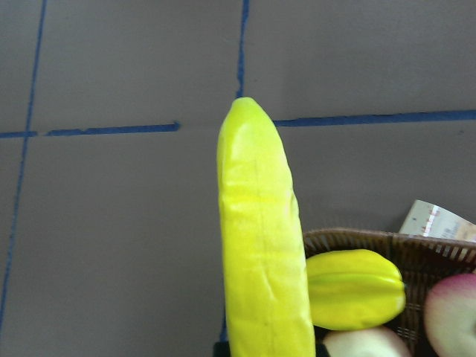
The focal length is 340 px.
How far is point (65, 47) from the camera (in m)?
0.59
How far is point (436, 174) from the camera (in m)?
0.35
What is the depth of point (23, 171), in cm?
58.6
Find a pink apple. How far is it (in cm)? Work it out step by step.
Position in the image: (379, 341)
Opposite edges: (323, 341), (402, 341)
Size in the image = 402 - 323 = 79 px
Real size ≈ 6.7 cm
Distance from the camera = focal length · real size / size in the image = 340 · 6.7 / 79 = 28.8 cm
